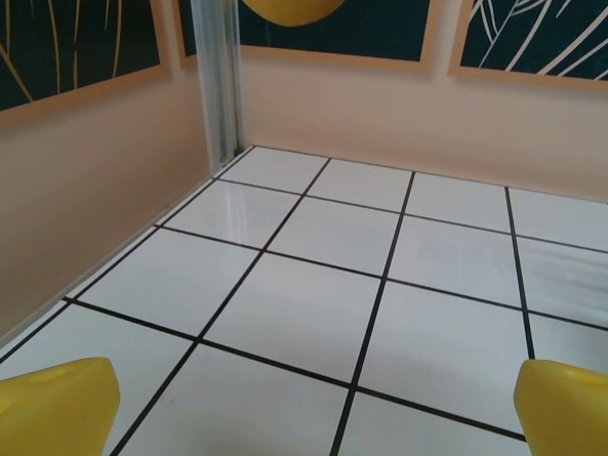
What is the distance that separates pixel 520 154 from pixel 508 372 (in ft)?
0.948

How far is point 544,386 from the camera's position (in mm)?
82

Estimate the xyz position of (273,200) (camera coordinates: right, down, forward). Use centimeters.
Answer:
(-3.0, -2.7, 40.0)

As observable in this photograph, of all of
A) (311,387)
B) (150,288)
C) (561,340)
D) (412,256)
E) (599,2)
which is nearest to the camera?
(311,387)

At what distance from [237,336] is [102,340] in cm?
8.3

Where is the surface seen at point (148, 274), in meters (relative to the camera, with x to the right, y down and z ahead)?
(-0.116, 0.034, 0.304)

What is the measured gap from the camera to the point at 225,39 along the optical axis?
46.9 centimetres

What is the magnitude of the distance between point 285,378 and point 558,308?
198mm

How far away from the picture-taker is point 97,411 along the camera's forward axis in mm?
88

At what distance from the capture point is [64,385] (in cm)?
7.8

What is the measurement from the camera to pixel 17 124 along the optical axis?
283 millimetres

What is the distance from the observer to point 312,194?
0.412m

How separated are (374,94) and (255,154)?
0.156 m

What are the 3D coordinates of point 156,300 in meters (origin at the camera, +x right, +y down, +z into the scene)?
(-0.102, 0.050, 0.281)

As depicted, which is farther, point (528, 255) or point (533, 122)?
point (533, 122)

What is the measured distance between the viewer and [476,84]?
1.386ft

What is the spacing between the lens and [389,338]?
25.5cm

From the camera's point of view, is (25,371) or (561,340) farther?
(561,340)

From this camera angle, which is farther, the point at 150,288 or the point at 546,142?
the point at 546,142

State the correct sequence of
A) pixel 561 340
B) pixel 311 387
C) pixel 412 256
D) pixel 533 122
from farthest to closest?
pixel 533 122
pixel 412 256
pixel 561 340
pixel 311 387

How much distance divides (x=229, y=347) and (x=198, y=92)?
0.339 meters

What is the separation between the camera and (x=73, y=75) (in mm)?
321

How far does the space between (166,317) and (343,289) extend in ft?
0.403
